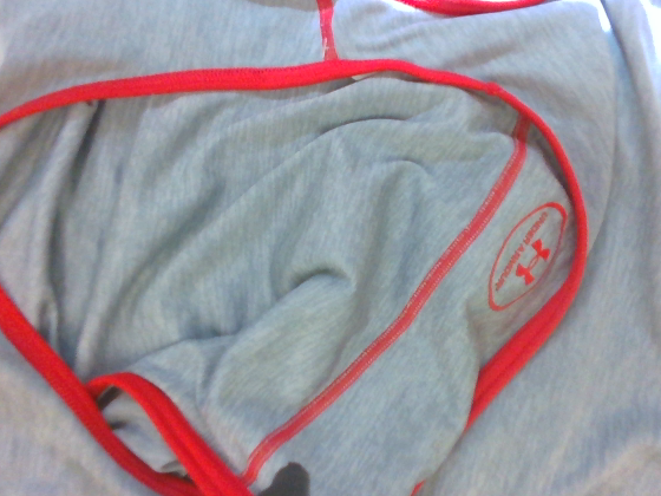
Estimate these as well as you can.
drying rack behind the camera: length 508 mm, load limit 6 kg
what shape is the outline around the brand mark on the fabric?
it's an oval.
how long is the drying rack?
508 mm
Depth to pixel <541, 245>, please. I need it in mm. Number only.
320
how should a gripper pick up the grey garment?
pinch a raised fold of the fabric gently and lift slowly so it doesn't snag or slip.
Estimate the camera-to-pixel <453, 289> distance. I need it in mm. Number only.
309
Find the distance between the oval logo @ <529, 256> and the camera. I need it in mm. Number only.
319
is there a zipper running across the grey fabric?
no, none in view
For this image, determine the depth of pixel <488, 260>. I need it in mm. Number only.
311
